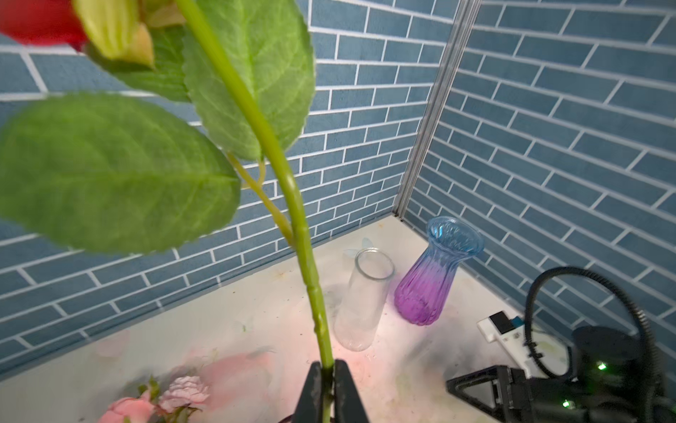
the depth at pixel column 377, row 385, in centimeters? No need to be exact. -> 43 cm
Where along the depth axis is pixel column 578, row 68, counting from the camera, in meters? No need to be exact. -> 0.49 m
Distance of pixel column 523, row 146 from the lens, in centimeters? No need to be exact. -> 58 cm
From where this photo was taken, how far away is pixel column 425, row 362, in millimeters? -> 475 mm
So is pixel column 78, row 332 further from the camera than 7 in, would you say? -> yes
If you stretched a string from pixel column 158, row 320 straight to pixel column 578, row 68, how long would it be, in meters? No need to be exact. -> 0.93 m
